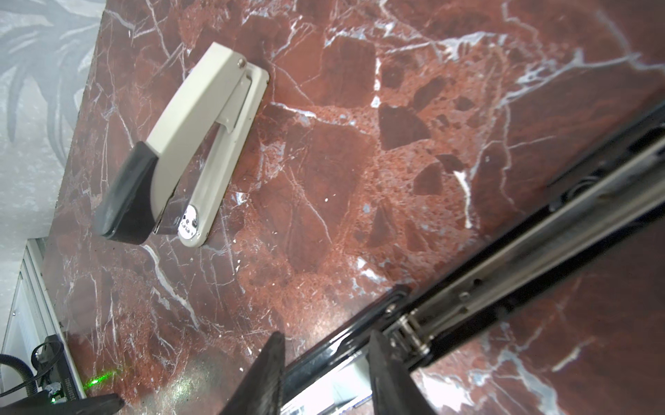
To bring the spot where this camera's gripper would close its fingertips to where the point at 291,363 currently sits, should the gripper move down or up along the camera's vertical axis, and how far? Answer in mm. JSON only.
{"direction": "down", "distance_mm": 47}

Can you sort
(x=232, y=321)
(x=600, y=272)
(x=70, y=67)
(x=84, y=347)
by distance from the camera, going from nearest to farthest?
(x=600, y=272) → (x=232, y=321) → (x=84, y=347) → (x=70, y=67)

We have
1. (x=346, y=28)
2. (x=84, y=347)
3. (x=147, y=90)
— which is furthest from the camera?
(x=84, y=347)

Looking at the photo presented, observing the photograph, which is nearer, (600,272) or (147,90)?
(600,272)

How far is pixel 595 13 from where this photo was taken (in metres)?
0.096

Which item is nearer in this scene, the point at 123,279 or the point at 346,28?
the point at 346,28

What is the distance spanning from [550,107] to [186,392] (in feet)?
1.035

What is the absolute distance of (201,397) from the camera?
20.1 cm

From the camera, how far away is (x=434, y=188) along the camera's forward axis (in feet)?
0.401

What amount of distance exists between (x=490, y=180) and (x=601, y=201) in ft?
0.121

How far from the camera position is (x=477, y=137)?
11.4 centimetres

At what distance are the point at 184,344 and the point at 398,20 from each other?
11.34 inches

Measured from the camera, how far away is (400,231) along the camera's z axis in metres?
0.129

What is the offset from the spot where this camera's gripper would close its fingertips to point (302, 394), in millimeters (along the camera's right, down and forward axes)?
(-10, 39, 25)

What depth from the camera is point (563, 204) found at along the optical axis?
83 mm

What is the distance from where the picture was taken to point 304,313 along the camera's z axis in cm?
15.6

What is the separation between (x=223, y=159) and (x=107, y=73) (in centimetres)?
28.2

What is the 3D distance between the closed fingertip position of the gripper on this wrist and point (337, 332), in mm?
55

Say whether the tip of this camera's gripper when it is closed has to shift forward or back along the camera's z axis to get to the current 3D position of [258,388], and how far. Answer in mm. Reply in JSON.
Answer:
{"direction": "back", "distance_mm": 29}

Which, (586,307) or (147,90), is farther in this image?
(147,90)

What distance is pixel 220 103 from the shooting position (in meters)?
0.163

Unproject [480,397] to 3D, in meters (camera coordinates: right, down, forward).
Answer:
(0.074, 0.083, 0.110)

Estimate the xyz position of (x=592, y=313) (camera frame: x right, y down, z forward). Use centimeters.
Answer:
(10.8, 3.9, 9.4)

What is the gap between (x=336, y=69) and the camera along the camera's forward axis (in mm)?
152

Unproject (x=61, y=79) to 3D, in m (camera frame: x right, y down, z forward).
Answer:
(-0.438, -0.203, 0.391)

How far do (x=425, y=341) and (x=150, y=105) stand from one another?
12.99 inches

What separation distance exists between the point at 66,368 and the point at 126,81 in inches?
15.13
